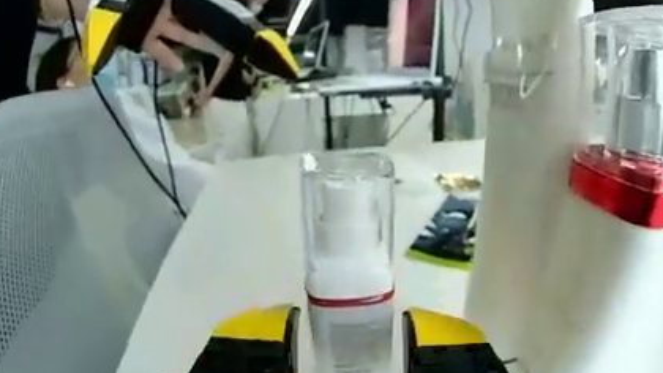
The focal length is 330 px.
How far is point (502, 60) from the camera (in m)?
0.114
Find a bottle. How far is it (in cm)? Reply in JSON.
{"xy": [349, 231], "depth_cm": 9.2}
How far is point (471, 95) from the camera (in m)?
4.266
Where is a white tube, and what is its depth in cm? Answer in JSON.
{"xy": [539, 120], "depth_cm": 9.4}
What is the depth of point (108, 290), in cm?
20.0
